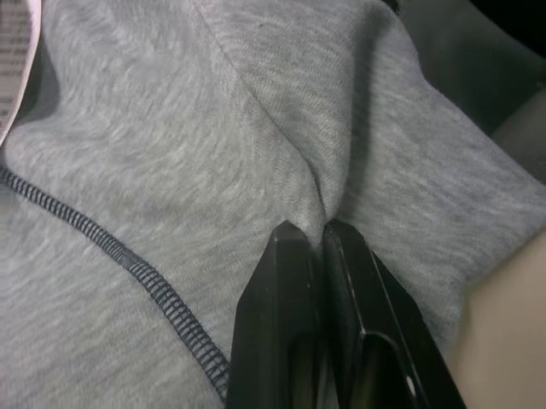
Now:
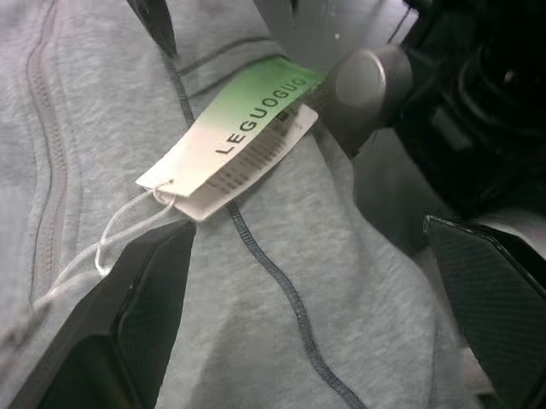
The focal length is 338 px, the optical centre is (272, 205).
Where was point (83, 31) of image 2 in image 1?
out of view
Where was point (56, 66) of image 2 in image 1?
out of view
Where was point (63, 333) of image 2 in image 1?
on the gripper
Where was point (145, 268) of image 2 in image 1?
on the gripper
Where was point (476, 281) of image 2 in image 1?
on the gripper
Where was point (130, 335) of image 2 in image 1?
on the gripper
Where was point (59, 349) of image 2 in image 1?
on the gripper
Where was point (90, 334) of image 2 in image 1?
on the gripper
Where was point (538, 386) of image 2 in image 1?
on the gripper
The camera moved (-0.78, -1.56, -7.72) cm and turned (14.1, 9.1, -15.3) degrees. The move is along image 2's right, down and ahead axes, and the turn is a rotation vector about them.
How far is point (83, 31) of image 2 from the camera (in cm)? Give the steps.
Same point in image 1: out of view, so can't triangulate
Estimated depth ≈ 24.0 cm
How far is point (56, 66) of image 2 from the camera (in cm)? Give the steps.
Same point in image 1: out of view, so can't triangulate
Estimated depth ≈ 22.6 cm
